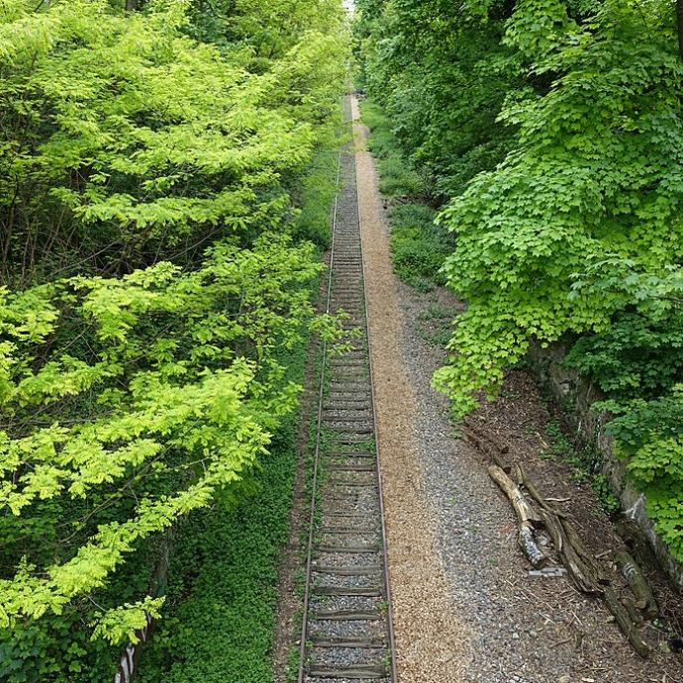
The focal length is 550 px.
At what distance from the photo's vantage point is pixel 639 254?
8781mm

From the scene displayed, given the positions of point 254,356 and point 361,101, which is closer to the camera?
point 254,356

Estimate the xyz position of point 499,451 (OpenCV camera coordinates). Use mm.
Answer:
(3589, 2509, 12406)

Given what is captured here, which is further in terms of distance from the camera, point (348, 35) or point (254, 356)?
point (348, 35)

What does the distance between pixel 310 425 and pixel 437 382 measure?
183 inches

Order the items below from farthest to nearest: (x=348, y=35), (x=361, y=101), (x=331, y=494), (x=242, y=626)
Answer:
(x=361, y=101), (x=348, y=35), (x=331, y=494), (x=242, y=626)

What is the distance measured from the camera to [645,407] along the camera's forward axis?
895 centimetres

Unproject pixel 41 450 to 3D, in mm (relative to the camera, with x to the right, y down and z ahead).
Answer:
(-2873, 1046, 5219)

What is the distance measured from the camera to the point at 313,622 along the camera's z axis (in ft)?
29.0

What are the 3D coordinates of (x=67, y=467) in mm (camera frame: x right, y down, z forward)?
(-3479, 1604, 6938)

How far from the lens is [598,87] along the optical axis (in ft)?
28.5

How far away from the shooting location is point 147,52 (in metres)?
8.00

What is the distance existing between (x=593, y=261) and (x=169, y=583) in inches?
341

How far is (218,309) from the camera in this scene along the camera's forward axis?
1038 cm

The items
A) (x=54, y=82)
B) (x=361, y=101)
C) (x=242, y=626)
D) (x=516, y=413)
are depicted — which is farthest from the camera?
(x=361, y=101)

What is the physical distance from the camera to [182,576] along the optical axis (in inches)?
372

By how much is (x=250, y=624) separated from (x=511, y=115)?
390 inches

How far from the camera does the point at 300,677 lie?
7.89 m

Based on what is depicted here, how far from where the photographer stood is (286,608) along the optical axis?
9180 mm

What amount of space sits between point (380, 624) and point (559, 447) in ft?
19.7

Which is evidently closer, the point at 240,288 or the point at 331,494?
the point at 240,288

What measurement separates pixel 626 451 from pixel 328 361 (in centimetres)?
833

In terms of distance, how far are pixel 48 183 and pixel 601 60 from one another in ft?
29.1
